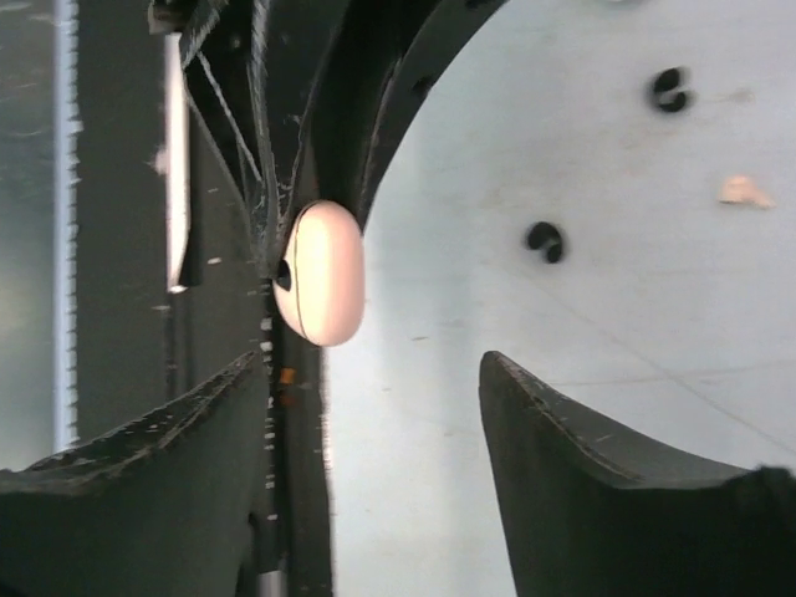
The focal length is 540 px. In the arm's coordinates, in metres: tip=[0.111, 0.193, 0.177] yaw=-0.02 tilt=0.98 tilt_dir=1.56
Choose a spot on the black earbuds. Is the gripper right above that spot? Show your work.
Black earbuds: at (546, 241)
Spot straight below the gripper: (381, 357)
Gap right in the picture ≈ 0.100 m
Gap up in the picture ≈ 0.067 m
Picture right, in the arm's axes = (cos(yaw), sin(yaw)) = (cos(-0.02), sin(-0.02)) = (1.000, -0.020)
Picture up, in the arm's axes = (-sin(yaw), cos(yaw)) = (0.020, 1.000)
Move = gap right × picture right + gap up × picture up = 0.100 × (1.000, -0.020) + 0.067 × (0.020, 1.000) = (0.101, 0.065) m
Target = tip + move = (0.111, 0.193) + (0.101, 0.065) = (0.212, 0.258) m
Distance to move = √(0.101² + 0.065²) = 0.120 m
Lined up (within 0.02 m)? 0.120 ≥ 0.02, so no
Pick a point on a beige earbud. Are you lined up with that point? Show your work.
Beige earbud: at (744, 192)
Spot straight below the gripper: (381, 357)
Gap right in the picture ≈ 0.222 m
Gap up in the picture ≈ 0.096 m
Picture right, in the arm's axes = (cos(yaw), sin(yaw)) = (cos(-0.02), sin(-0.02)) = (1.000, -0.020)
Picture up, in the arm's axes = (-sin(yaw), cos(yaw)) = (0.020, 1.000)
Move = gap right × picture right + gap up × picture up = 0.222 × (1.000, -0.020) + 0.096 × (0.020, 1.000) = (0.224, 0.092) m
Target = tip + move = (0.111, 0.193) + (0.224, 0.092) = (0.335, 0.285) m
Distance to move = √(0.224² + 0.092²) = 0.242 m
Lined up (within 0.02 m)? 0.242 ≥ 0.02, so no
